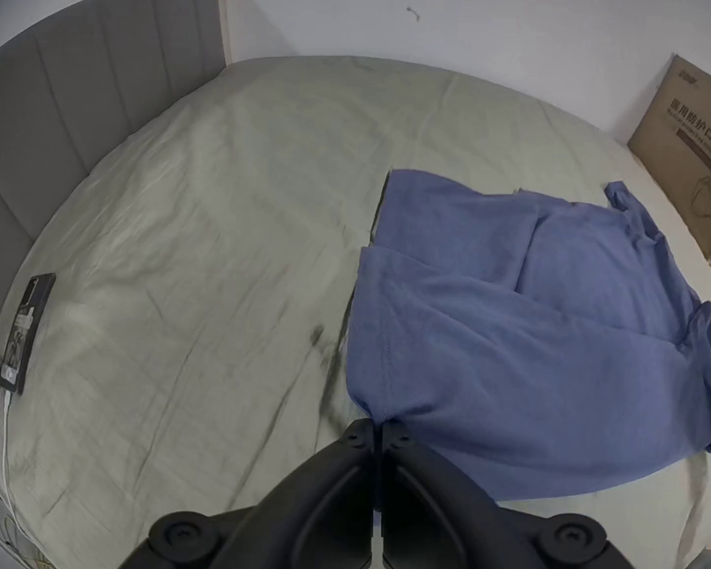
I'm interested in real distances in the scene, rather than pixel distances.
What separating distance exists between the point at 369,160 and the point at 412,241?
0.471 feet

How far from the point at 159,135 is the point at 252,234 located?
37.6cm

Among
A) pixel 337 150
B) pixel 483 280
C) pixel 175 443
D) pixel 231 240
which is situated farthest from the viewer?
pixel 337 150

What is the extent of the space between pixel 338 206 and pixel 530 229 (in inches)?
8.00

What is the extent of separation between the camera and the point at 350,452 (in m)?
0.078

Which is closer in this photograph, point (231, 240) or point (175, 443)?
point (175, 443)

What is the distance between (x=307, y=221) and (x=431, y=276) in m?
0.126

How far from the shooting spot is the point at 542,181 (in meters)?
0.337

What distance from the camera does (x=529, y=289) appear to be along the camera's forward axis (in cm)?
21.6

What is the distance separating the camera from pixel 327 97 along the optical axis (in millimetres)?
445

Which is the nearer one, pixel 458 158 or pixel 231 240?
pixel 231 240

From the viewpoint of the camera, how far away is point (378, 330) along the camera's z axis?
177mm

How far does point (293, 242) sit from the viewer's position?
0.800 ft

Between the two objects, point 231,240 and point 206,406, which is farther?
point 231,240

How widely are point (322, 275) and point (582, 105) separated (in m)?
1.113

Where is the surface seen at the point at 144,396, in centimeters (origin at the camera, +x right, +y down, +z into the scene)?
(-16.3, 8.1, 16.4)

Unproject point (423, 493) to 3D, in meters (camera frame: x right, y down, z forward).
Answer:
(0.017, 0.055, 0.058)

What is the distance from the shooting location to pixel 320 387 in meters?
0.178

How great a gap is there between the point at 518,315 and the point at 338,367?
14.1cm

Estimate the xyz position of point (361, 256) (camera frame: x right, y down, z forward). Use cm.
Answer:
(0.5, -2.3, 22.8)

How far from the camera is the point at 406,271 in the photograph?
8.19 inches

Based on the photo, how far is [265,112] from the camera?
1.329 feet

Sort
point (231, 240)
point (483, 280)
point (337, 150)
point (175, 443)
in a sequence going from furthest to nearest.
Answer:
point (337, 150), point (231, 240), point (483, 280), point (175, 443)
